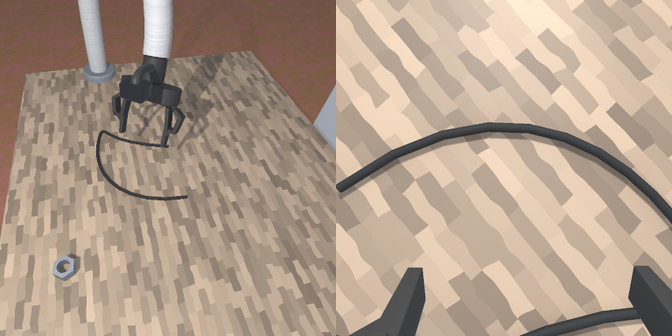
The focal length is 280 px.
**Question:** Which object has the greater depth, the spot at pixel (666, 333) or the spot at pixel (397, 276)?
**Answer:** spot at pixel (397, 276)

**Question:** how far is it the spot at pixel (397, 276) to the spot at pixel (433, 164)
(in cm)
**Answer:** 7.8

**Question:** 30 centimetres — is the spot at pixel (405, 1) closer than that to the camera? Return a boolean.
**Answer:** true

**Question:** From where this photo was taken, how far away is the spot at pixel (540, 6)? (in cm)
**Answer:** 21.2

